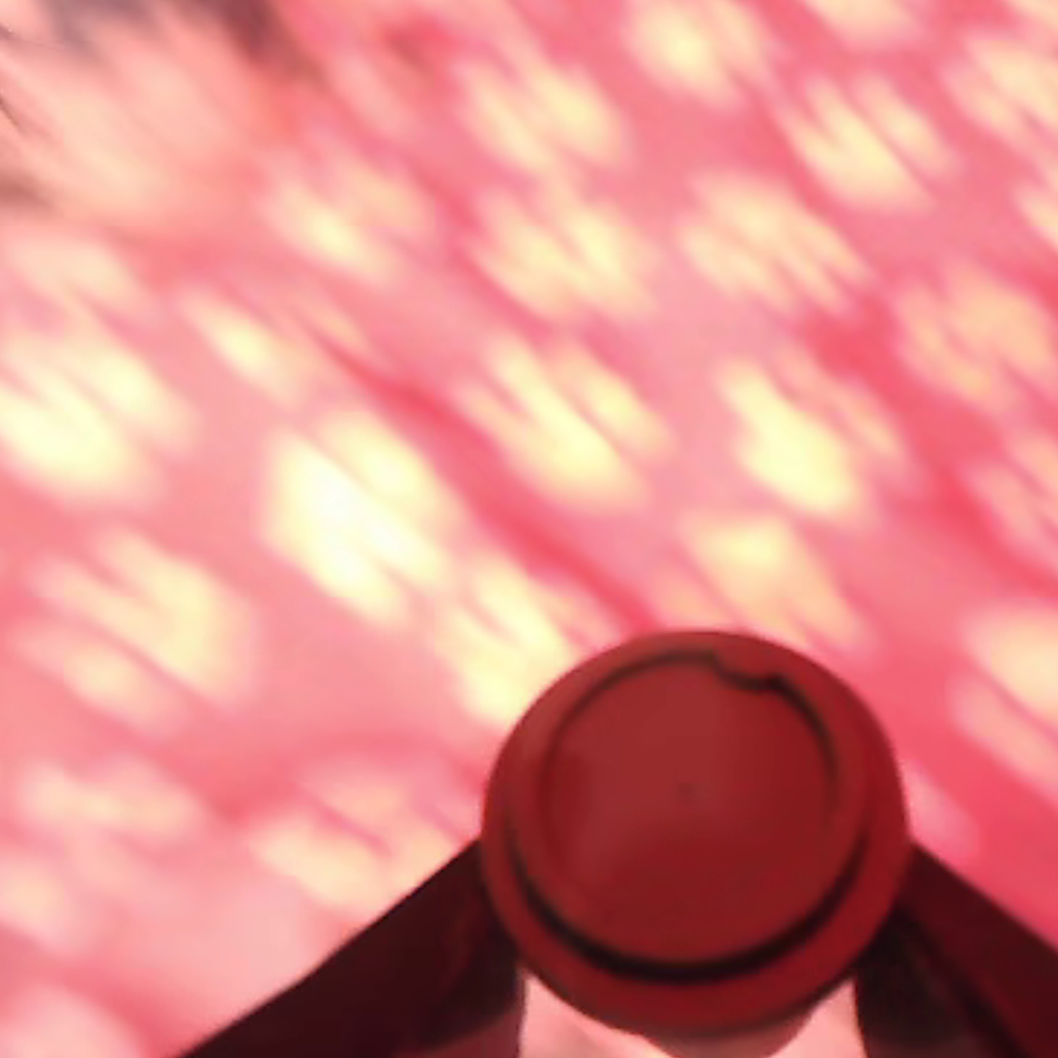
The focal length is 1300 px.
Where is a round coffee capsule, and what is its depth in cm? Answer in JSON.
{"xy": [694, 824], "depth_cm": 9.6}
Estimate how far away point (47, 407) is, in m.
0.252
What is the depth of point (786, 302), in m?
0.268
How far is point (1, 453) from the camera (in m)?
0.246
